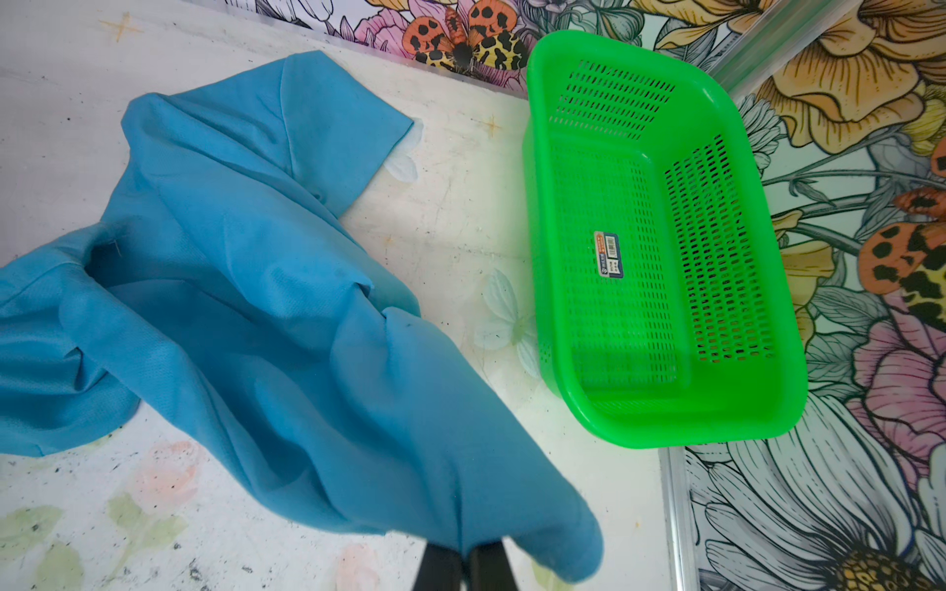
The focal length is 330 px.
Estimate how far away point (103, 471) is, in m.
0.239
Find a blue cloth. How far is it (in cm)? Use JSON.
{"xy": [215, 306], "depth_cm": 26.4}
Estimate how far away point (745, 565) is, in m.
0.346
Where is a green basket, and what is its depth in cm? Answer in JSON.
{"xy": [671, 353], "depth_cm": 38.7}
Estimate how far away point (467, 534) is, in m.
0.072
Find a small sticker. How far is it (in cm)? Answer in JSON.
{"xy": [606, 241], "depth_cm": 40.1}
